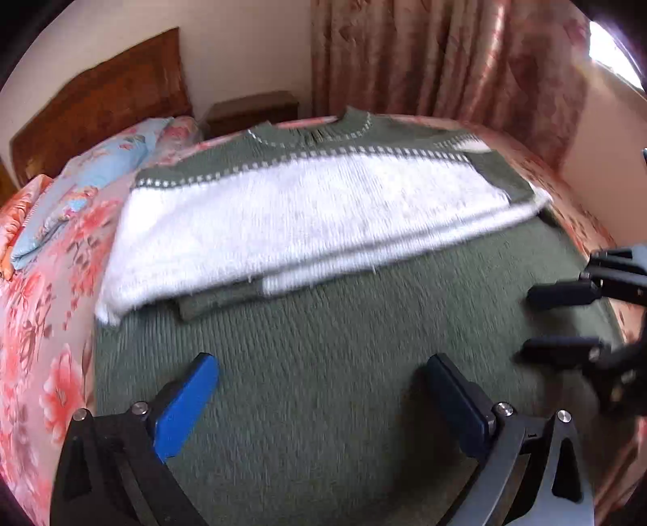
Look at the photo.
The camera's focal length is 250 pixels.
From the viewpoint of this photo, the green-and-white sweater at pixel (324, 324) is 125mm away.
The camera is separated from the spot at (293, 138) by 234mm.
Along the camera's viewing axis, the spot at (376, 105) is 696mm out.
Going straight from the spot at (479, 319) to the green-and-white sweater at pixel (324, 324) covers 91mm.
